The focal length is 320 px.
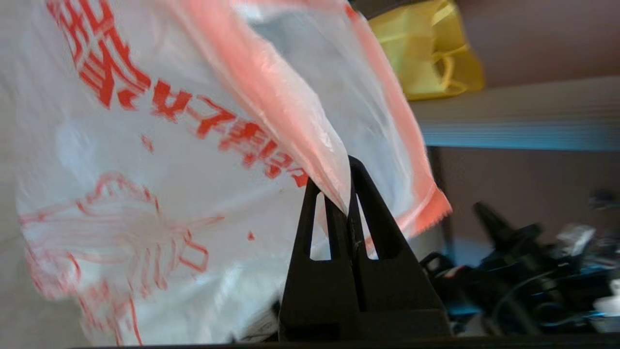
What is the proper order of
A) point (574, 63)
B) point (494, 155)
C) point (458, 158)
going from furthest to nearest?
point (458, 158)
point (494, 155)
point (574, 63)

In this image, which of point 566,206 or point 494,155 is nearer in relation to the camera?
point 566,206

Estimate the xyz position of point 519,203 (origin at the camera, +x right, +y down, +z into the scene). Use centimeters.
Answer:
(76.8, 8.4, 113.5)

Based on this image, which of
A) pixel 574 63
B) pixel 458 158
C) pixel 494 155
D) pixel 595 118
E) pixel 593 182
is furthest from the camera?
pixel 458 158

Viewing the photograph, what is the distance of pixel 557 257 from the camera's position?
441 mm

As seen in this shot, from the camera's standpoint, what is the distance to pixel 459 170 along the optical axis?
128.3 cm

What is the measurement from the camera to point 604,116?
578 millimetres

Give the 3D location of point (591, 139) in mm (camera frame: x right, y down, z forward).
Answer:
(542, -77, 595)

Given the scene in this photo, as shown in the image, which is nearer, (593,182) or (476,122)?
(476,122)

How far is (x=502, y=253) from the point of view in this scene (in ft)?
1.605

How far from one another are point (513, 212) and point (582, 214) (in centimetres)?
20.9

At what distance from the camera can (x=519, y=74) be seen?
2.648 ft

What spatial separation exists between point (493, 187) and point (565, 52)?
572mm

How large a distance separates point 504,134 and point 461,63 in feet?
0.718

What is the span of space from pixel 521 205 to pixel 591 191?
8.44 inches

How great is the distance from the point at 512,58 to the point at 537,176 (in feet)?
1.499

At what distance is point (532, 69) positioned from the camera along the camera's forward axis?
31.11 inches

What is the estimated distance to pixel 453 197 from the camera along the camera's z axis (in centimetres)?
134.5

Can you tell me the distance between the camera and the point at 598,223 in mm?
942

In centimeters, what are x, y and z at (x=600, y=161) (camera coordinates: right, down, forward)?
(84.1, -5.4, 89.4)

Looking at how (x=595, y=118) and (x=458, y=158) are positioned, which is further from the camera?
(x=458, y=158)

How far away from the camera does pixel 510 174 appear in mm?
1125

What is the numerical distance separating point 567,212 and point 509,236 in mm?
734
